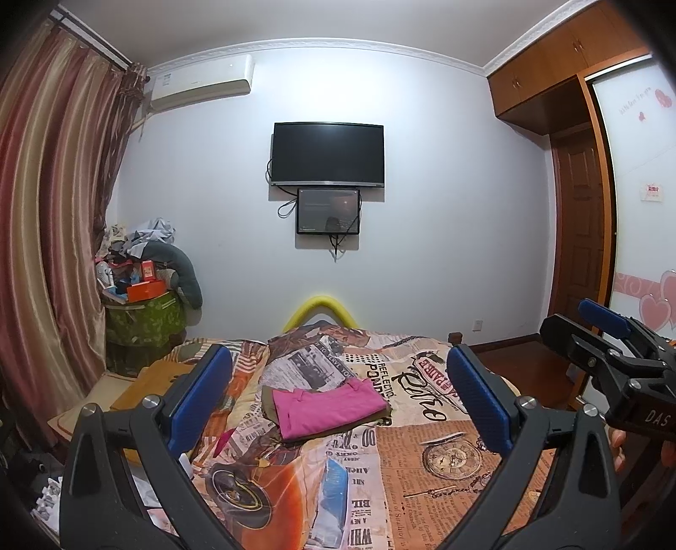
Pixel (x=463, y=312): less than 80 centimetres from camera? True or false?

False.

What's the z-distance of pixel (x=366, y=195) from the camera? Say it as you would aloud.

One hundred sixty-six centimetres.

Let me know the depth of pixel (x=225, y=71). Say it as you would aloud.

One hundred twenty-nine centimetres.

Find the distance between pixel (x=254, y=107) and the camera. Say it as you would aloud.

One hundred fifty centimetres.

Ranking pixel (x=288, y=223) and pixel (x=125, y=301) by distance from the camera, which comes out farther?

Pixel (x=288, y=223).

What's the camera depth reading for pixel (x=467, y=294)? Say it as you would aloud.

One hundred eighty-five centimetres.

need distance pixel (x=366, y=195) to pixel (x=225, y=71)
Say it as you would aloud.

One hundred thirty-nine centimetres.

